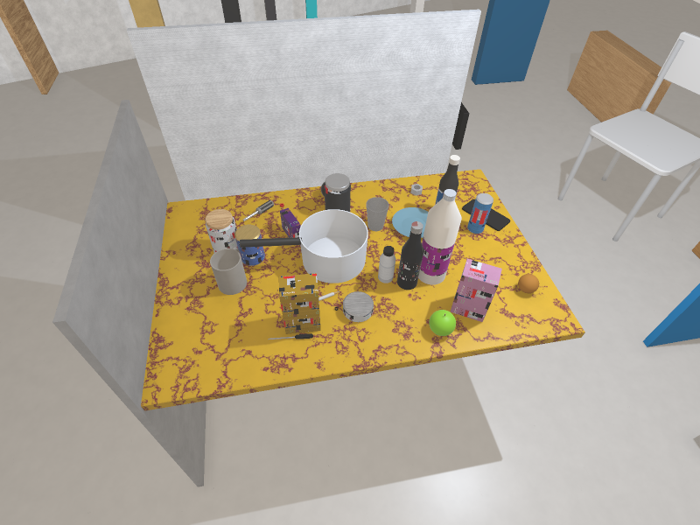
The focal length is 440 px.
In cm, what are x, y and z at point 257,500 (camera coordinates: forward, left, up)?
(146.9, 31.1, -80.4)

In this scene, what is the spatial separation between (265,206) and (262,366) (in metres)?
0.588

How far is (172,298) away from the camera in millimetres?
1239

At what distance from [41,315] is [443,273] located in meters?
1.800

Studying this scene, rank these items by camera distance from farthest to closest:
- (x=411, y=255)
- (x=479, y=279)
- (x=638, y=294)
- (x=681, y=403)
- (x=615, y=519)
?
1. (x=638, y=294)
2. (x=681, y=403)
3. (x=615, y=519)
4. (x=411, y=255)
5. (x=479, y=279)

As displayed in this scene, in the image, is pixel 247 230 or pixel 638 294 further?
pixel 638 294

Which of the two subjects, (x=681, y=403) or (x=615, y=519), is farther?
(x=681, y=403)

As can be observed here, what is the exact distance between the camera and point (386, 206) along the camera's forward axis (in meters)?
1.400

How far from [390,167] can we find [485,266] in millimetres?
968

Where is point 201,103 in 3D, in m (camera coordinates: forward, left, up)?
(1.590, 0.541, 0.580)

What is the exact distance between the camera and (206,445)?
158.6cm

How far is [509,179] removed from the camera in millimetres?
2658

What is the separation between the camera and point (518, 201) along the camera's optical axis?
8.277 ft

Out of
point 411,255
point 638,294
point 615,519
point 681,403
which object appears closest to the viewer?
point 411,255

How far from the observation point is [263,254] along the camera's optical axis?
1328 mm

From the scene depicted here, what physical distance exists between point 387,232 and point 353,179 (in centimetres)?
62.5

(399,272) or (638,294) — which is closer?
(399,272)

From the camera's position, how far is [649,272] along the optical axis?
7.142ft

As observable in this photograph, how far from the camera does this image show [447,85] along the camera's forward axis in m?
1.721

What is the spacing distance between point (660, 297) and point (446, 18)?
1622 mm

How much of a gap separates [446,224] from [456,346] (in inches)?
12.69

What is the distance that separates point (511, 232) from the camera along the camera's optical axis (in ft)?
4.728

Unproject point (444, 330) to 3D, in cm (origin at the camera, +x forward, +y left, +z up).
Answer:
(112.9, -24.6, -17.6)
